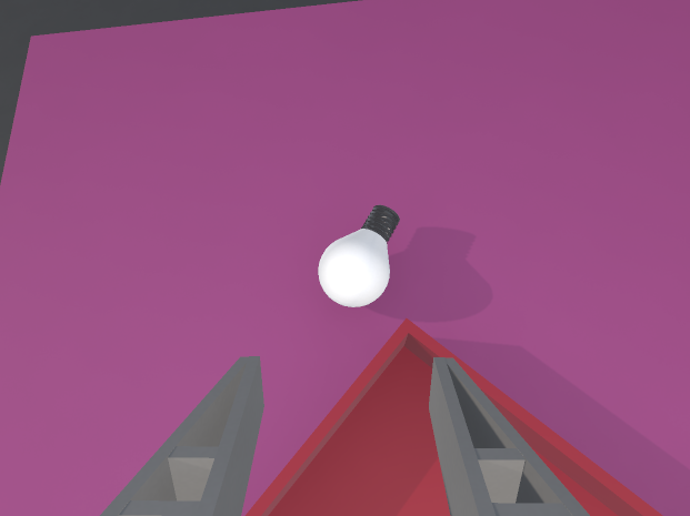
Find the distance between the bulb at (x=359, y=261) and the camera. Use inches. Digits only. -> 6.6
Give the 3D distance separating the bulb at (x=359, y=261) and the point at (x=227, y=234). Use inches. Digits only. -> 2.6
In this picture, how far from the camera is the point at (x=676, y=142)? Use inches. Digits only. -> 8.3
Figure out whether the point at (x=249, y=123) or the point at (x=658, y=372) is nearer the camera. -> point at (x=658, y=372)
